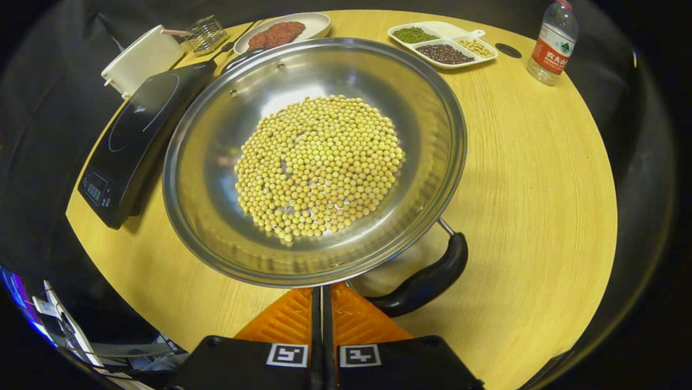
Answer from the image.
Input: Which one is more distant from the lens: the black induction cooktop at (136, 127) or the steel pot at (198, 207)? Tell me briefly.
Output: Probably the black induction cooktop.
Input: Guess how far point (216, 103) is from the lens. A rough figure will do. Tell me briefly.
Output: Looks like 189 mm.
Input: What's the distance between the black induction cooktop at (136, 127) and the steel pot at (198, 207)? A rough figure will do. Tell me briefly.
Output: Approximately 275 mm.
